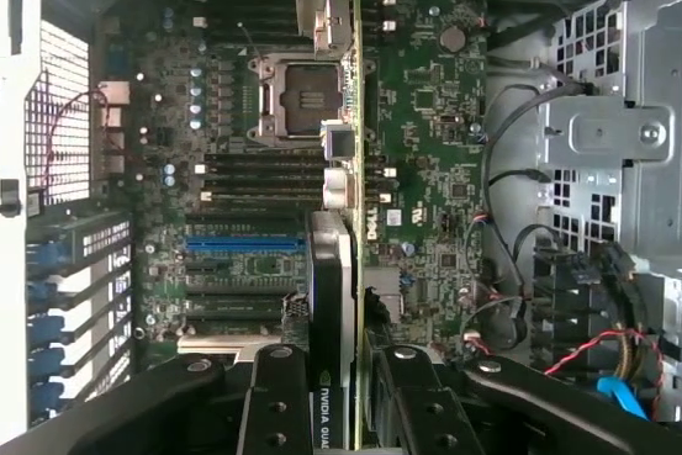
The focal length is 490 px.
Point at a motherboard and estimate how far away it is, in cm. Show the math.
Position in the image: (221, 168)
Edges: (111, 176), (479, 163)
Span in pixels = sqrt((479 - 111)**2 + (176 - 163)**2) = 368 px
Actual span ~ 29.5 cm
Depth = focal length * actual span / span in pixels = 490 * 29.5 / 368 = 39.3 cm
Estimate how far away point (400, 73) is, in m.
0.395
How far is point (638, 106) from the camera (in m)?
0.322
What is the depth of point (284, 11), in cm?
38.9
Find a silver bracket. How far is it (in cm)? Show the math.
Position in the image: (599, 133)
Edges: (543, 132), (671, 132)
Span in pixels = 671 - 543 = 128 px
Actual span ~ 8.7 cm
Depth = focal length * actual span / span in pixels = 490 * 8.7 / 128 = 33.3 cm
